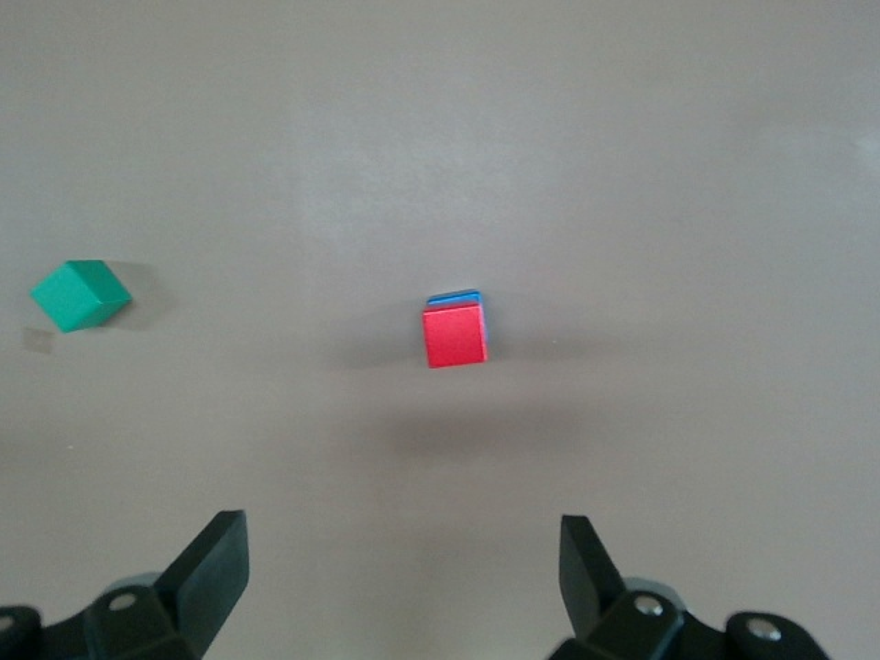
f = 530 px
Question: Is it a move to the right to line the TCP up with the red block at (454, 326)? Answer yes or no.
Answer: Yes

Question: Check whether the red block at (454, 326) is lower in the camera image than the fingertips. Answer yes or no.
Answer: No

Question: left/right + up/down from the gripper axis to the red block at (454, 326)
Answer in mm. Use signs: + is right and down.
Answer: (23, -32)

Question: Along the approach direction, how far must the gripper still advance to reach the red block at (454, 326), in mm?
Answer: 287

